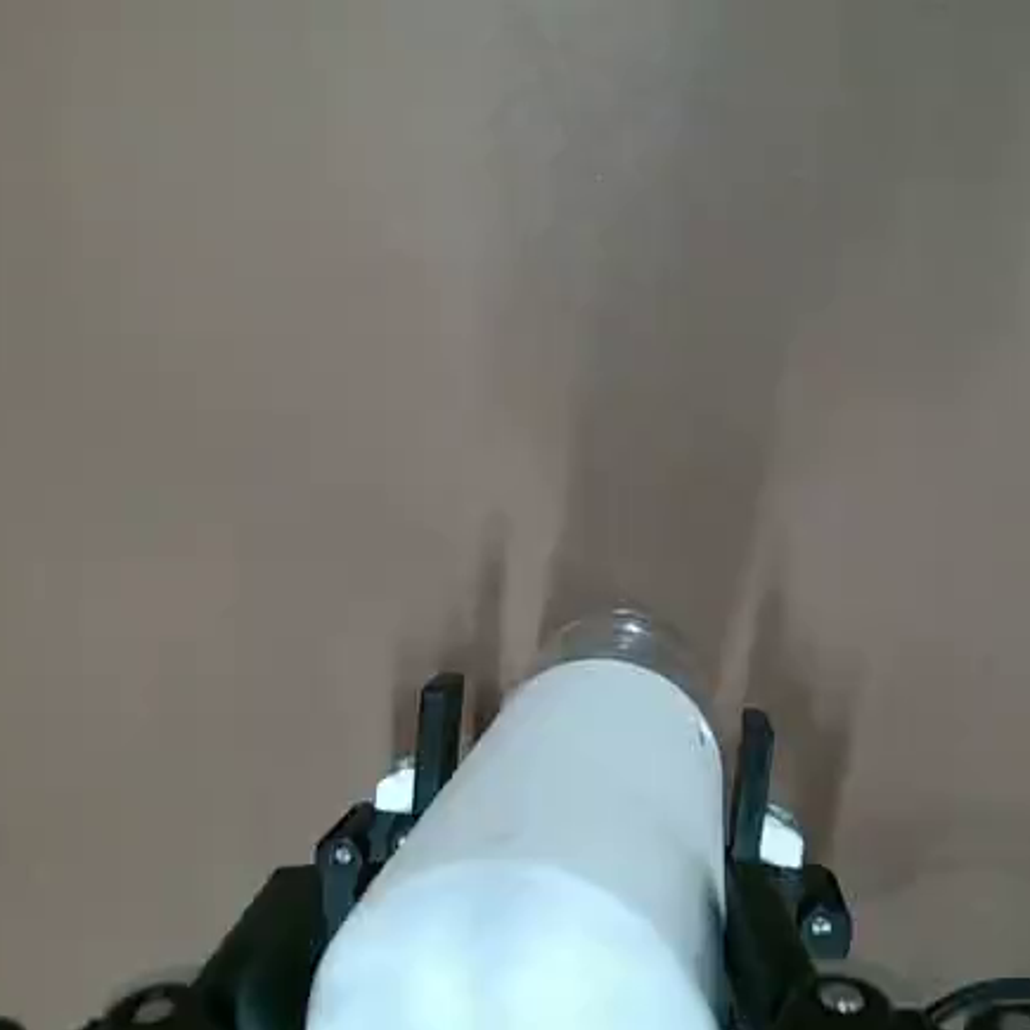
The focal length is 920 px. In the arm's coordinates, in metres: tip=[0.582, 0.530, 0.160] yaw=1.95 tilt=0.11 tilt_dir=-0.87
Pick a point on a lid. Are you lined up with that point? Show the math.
Lid: pixel (526, 919)
Going straight down, the gripper lands at: (528, 886)
Gap right in the picture: about 0.006 m
Gap up in the picture: about 0.016 m (measured in the arm's xy plane; from this camera angle, the point appears below the landing spot)
Picture right, in the arm's axes = (cos(yaw), sin(yaw)) = (cos(1.95), sin(1.95)) = (-0.370, 0.929)
Picture up, in the arm's axes = (-sin(yaw), cos(yaw)) = (-0.929, -0.370)
Move = gap right * picture right + gap up * picture up = 0.006 * (-0.370, 0.929) + 0.016 * (-0.929, -0.370) = (-0.017, 0.000) m
New position = tip + move = (0.582, 0.530) + (-0.017, 0.000) = (0.565, 0.530) m
Length of the move = sqrt((-0.017)^2 + 0.000^2) = 0.017 m
Lined up (within 0.02 m)? 0.017 < 0.02, so yes
